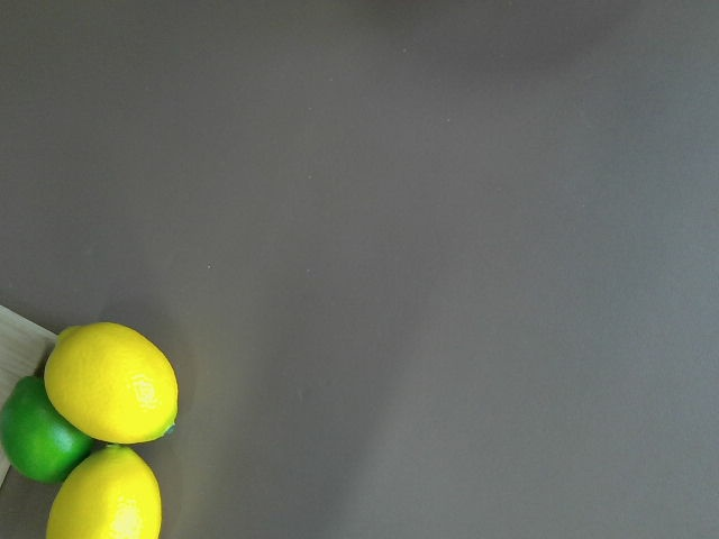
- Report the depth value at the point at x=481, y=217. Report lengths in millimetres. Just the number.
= 343
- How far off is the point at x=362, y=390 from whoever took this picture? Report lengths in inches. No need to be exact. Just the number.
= 14
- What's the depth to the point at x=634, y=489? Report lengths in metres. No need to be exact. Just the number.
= 0.32
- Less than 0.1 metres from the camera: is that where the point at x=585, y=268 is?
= no
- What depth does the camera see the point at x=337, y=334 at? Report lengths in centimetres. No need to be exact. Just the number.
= 35
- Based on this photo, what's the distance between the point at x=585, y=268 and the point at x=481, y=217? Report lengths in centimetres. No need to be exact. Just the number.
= 7
